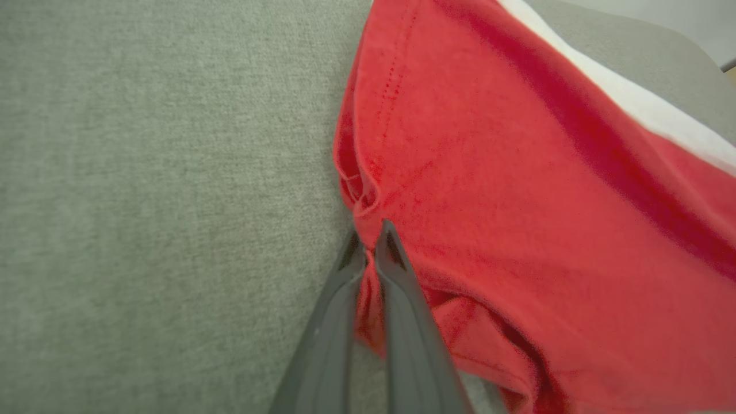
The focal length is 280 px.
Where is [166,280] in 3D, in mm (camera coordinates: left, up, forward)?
(50, -21, 69)

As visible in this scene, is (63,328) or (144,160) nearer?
(63,328)

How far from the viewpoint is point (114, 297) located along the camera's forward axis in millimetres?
63

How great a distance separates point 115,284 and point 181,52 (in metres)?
0.076

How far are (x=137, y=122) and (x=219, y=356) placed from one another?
6.9 cm

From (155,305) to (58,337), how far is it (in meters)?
0.019

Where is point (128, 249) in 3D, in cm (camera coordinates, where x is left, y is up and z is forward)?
(5.9, -1.3, 6.8)

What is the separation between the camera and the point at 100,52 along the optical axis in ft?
0.266

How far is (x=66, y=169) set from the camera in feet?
0.223

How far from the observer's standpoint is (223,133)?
88 mm

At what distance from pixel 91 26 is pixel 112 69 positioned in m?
0.016

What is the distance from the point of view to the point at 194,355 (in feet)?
0.210

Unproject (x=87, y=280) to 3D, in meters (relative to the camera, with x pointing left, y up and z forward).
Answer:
(0.065, -0.019, 0.062)

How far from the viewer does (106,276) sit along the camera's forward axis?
64mm

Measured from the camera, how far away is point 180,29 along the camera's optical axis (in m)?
0.093

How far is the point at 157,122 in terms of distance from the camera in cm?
8.2

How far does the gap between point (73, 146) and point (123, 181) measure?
0.050ft

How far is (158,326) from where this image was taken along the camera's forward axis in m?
0.064
